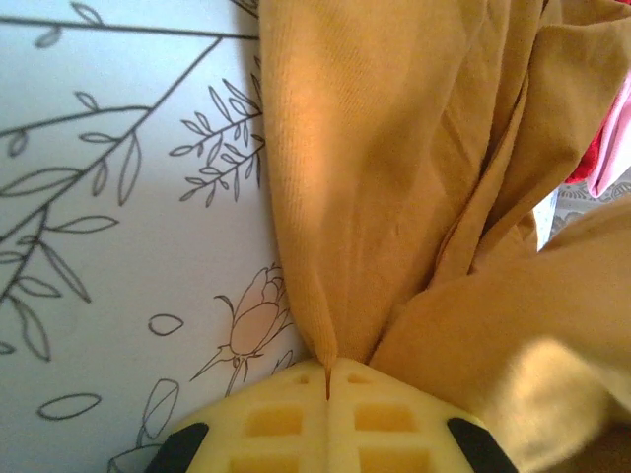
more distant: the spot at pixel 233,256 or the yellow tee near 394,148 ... the yellow tee near 394,148
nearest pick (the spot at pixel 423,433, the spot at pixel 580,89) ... the spot at pixel 423,433
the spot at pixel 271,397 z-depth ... 2.9 inches
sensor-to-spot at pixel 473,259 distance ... 5.1 inches
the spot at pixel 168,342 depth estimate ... 2.4 inches
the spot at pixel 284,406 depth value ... 2.8 inches
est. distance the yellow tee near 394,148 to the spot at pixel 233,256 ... 1.9 inches
